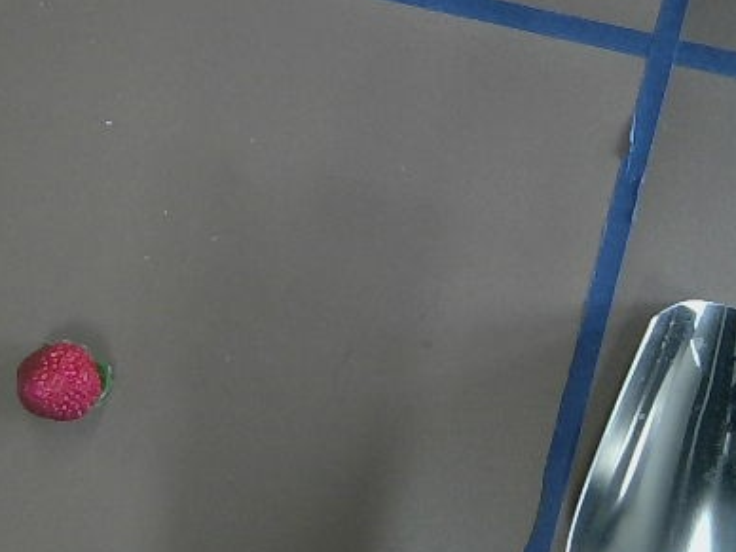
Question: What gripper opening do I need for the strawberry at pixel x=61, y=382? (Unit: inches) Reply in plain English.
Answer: The width across the strawberry at pixel x=61, y=382 works out to 1.4 inches.

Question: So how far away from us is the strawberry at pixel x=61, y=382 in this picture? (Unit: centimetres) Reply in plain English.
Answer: From the lens, the strawberry at pixel x=61, y=382 is about 34.1 centimetres away.

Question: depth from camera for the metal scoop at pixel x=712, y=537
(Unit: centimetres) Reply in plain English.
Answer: In camera coordinates, the metal scoop at pixel x=712, y=537 has a depth of 32.7 centimetres.

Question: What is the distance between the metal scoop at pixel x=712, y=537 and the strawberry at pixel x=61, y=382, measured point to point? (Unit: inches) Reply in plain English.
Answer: As the crow flies, the metal scoop at pixel x=712, y=537 to the strawberry at pixel x=61, y=382 is 10.0 inches.

